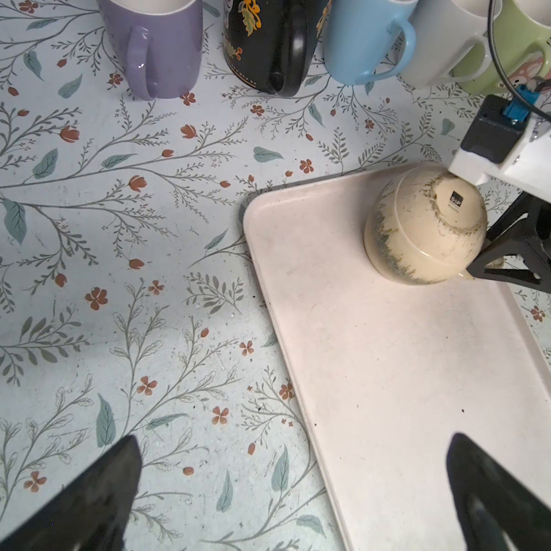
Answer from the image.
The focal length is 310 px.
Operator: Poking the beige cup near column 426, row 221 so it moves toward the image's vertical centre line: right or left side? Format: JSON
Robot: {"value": "right"}
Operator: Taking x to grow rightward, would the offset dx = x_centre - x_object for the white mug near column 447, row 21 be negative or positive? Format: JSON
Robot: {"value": "negative"}
